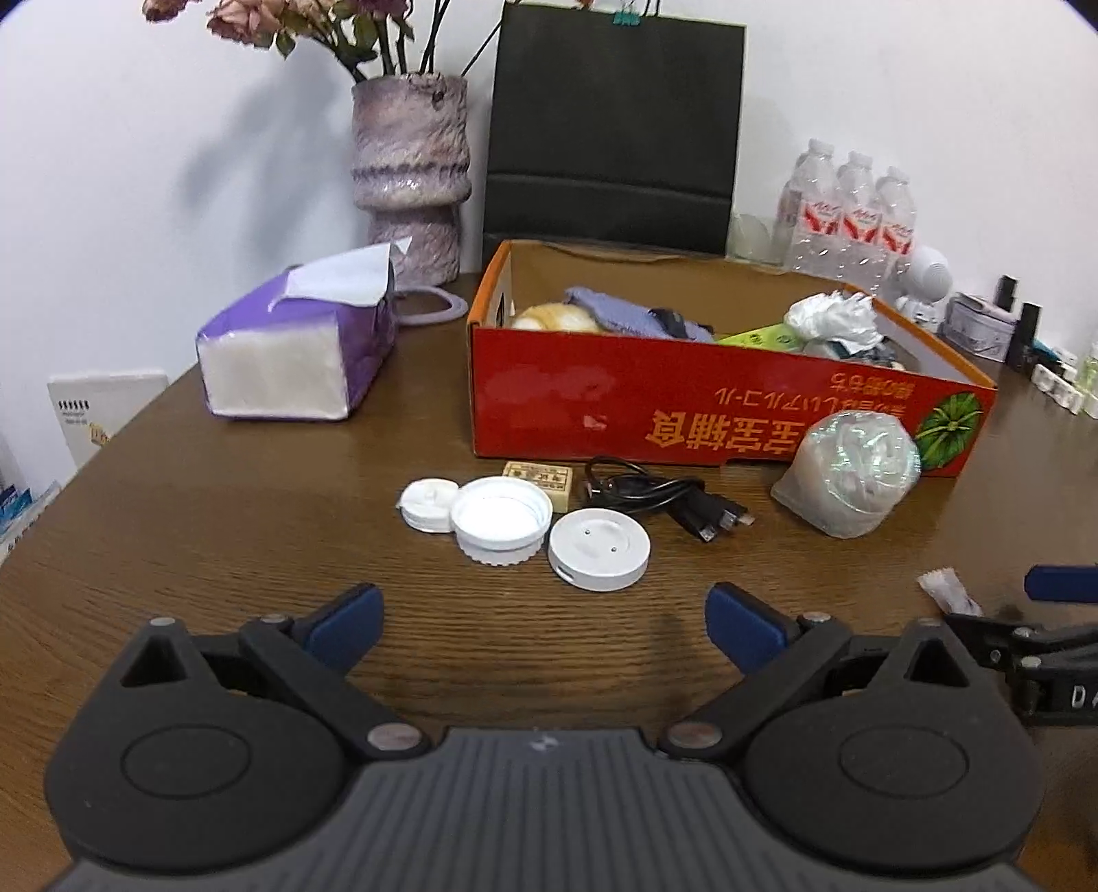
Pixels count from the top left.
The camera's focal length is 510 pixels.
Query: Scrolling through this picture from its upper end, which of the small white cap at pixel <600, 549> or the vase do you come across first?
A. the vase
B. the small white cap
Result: A
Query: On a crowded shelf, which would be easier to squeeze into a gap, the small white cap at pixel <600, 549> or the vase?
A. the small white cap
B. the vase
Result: A
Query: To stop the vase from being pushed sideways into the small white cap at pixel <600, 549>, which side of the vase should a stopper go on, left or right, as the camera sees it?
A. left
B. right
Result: B
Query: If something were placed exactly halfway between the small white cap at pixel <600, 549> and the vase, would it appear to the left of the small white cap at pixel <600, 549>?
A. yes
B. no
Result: A
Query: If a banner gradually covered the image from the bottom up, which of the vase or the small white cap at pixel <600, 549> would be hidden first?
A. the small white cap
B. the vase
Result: A
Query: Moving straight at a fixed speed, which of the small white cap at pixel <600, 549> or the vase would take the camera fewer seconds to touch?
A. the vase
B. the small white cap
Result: B
